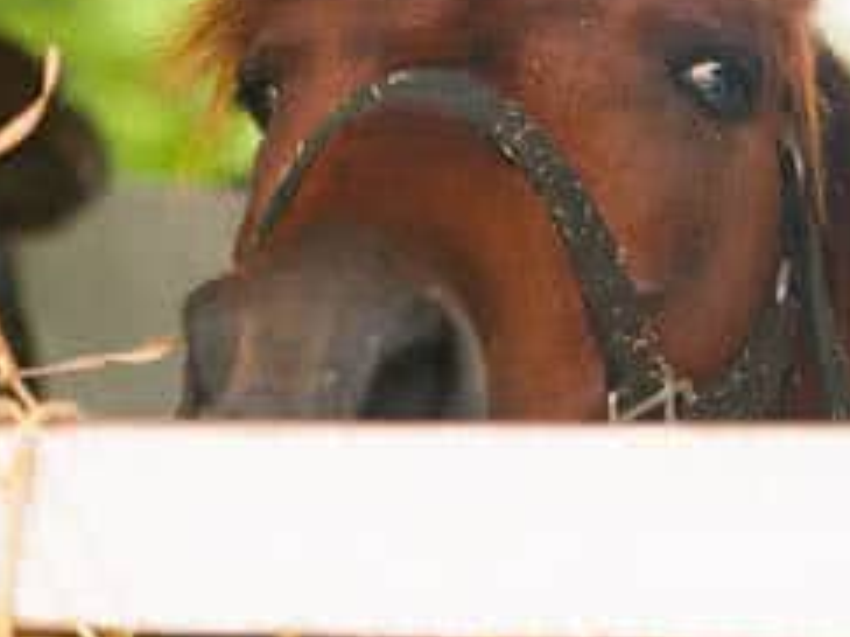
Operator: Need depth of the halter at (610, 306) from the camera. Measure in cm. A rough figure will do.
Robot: 86 cm
